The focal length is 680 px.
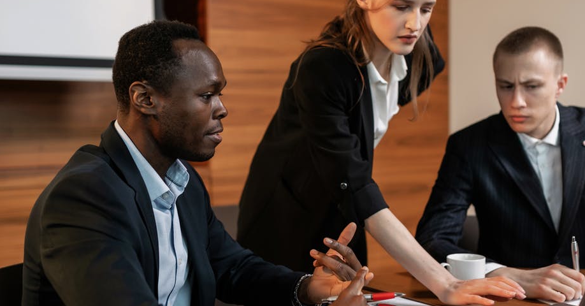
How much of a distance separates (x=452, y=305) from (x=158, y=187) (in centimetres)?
64

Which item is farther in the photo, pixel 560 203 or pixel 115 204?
pixel 560 203

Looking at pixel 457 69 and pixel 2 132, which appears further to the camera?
pixel 457 69

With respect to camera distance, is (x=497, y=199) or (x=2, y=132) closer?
(x=497, y=199)

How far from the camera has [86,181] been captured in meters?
1.08

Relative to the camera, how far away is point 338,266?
4.50 ft

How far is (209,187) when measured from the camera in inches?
128

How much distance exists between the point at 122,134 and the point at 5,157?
207cm

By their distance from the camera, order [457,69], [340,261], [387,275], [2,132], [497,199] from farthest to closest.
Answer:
[457,69]
[2,132]
[497,199]
[387,275]
[340,261]

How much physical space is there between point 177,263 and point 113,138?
276mm

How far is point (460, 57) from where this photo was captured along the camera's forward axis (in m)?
4.09

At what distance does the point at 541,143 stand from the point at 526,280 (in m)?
0.72

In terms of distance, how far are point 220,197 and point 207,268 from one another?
192cm

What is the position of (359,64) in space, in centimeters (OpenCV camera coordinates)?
(17, -22, 173)

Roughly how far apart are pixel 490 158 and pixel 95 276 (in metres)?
1.41

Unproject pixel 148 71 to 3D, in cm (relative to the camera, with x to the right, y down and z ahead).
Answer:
(-26, -15, 123)

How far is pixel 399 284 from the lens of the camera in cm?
161

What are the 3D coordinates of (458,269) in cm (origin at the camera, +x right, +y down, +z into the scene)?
(36, 25, 148)

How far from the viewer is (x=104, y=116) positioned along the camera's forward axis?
3331 mm

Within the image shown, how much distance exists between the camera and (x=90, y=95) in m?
3.28

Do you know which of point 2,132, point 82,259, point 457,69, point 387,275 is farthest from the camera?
point 457,69

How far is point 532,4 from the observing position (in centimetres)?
363

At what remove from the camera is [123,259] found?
1022 millimetres
